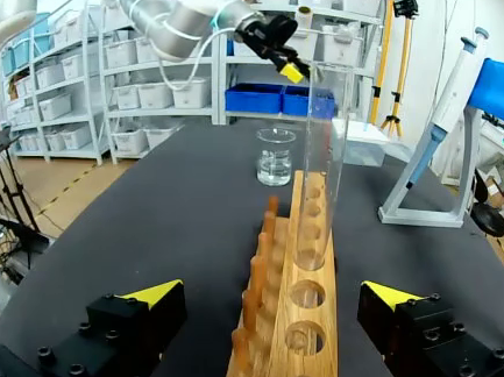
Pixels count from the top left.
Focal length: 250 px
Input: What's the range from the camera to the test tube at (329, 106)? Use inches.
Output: 4.2 in
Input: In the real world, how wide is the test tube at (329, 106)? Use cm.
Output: 1.9 cm
